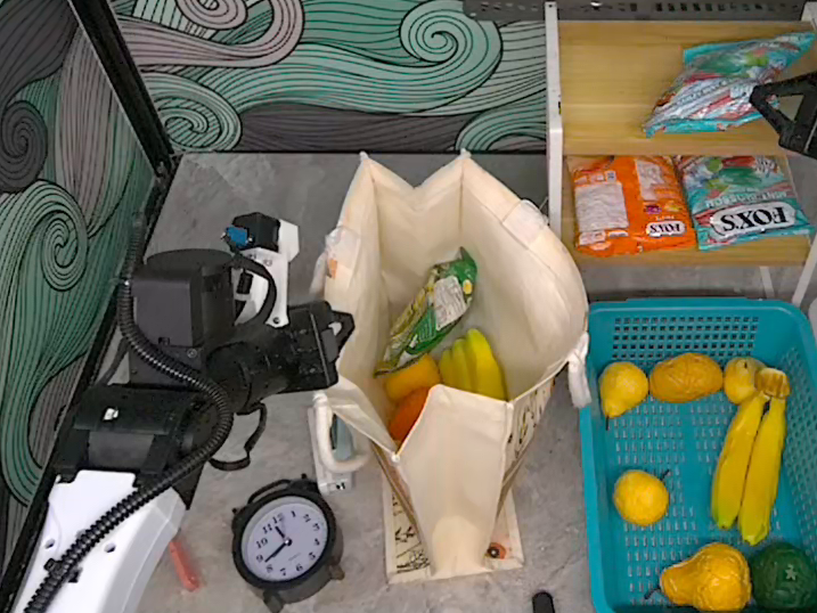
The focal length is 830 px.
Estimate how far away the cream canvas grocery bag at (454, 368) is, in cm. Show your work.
Edges: (454, 158), (454, 577)
Physical size ~ 42.8 cm
Size in the image = 577 - 158 = 419 px
Depth = focal length * physical size / size in the image = 830 * 42.8 / 419 = 84.8 cm
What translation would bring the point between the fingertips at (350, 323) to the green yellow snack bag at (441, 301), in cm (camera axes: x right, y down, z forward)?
6.6, -0.3, 18.2
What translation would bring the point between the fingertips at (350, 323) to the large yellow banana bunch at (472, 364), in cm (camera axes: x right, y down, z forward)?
10.2, 6.6, 16.8
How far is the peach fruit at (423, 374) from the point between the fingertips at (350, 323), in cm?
20.0
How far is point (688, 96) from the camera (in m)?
0.735
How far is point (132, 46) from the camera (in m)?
1.133
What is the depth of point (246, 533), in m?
0.847
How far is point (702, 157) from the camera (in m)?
0.964
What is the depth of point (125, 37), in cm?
111.6
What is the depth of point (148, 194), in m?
1.254
